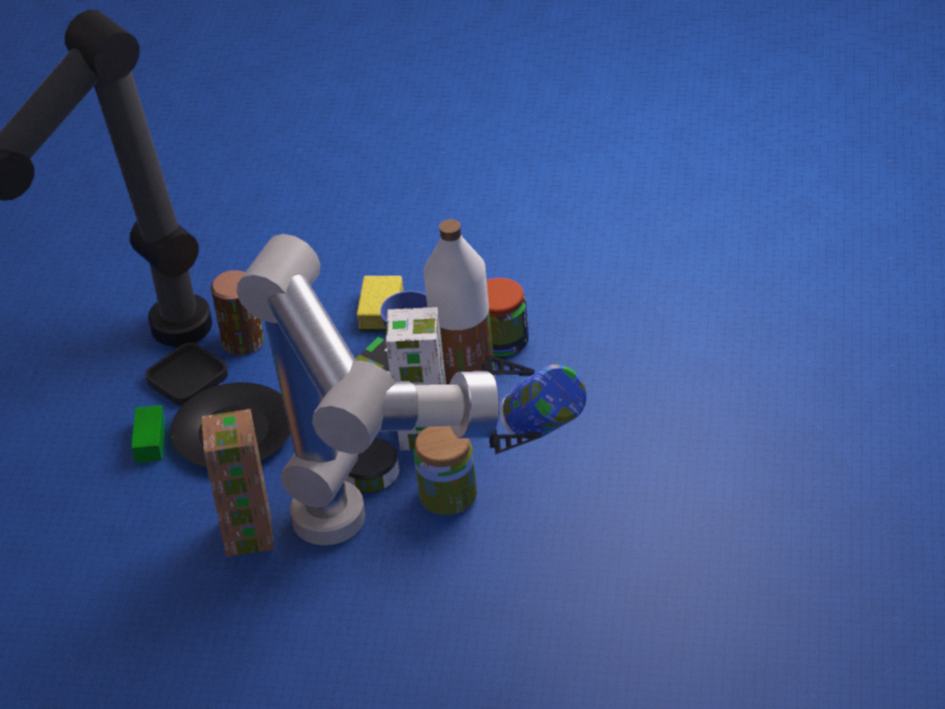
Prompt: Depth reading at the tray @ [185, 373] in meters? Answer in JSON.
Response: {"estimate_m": 3.40}

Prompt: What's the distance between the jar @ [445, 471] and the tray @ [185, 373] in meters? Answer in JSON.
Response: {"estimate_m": 0.53}

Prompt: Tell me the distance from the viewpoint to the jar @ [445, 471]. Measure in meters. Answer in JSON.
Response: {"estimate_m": 3.08}

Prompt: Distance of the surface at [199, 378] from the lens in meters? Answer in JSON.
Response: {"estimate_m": 3.39}

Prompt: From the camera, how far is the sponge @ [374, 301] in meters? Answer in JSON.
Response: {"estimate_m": 3.44}

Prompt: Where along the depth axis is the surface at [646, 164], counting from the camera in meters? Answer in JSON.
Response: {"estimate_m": 3.70}

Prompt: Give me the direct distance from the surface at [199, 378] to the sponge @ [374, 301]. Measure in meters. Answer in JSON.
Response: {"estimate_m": 0.29}

